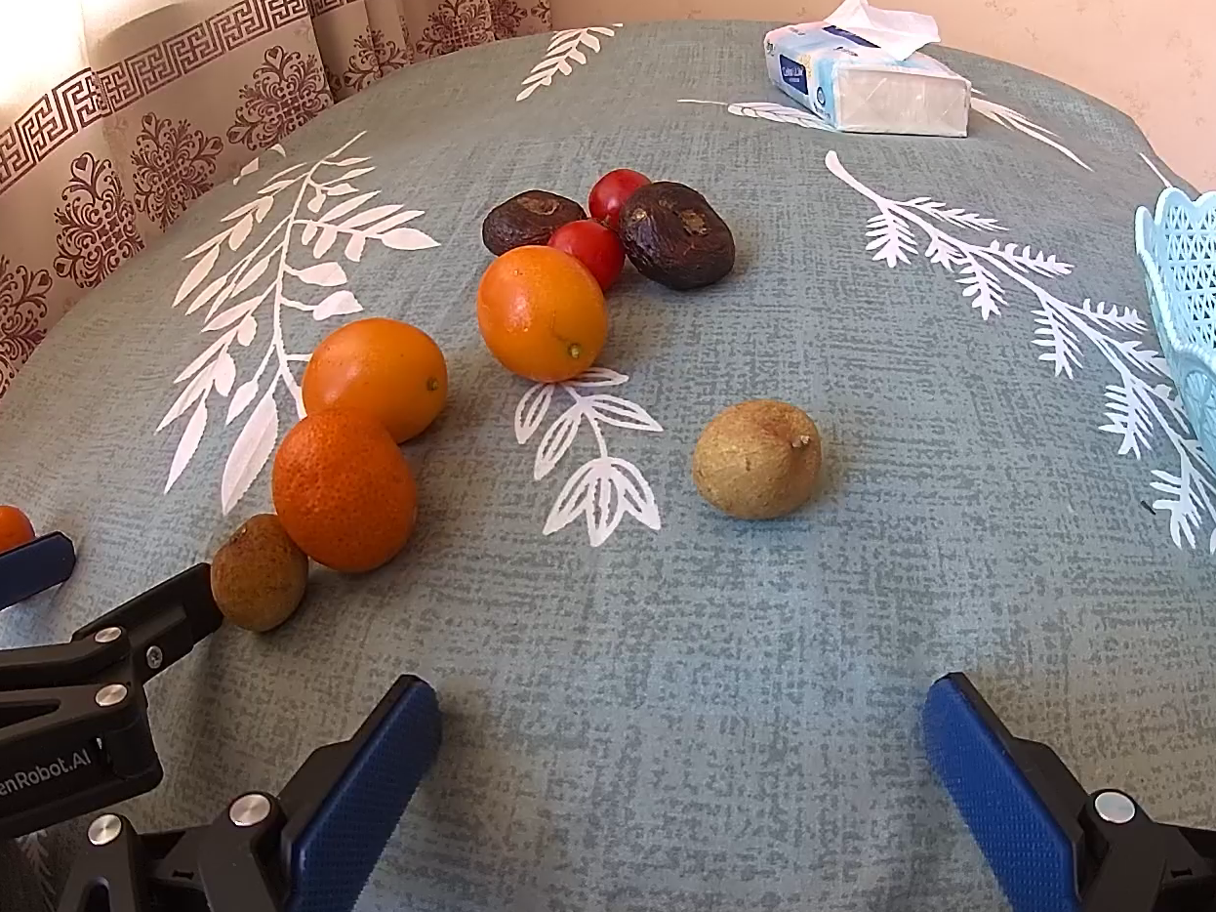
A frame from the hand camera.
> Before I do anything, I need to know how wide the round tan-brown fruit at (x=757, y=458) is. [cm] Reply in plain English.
To fit around the round tan-brown fruit at (x=757, y=458), the fingers should spread 2.8cm.
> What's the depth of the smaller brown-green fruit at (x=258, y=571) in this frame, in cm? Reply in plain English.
From the viewpoint of this photo, the smaller brown-green fruit at (x=258, y=571) is 11.2cm away.
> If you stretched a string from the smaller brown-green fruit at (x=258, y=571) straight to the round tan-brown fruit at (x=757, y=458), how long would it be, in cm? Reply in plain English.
The smaller brown-green fruit at (x=258, y=571) and the round tan-brown fruit at (x=757, y=458) sit about 11.4cm from each other.
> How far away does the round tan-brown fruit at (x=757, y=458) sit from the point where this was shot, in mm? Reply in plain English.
In camera coordinates, the round tan-brown fruit at (x=757, y=458) has a depth of 122mm.
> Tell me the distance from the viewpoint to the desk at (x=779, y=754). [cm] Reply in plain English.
The camera sees the desk at (x=779, y=754) at a depth of 10.5cm.
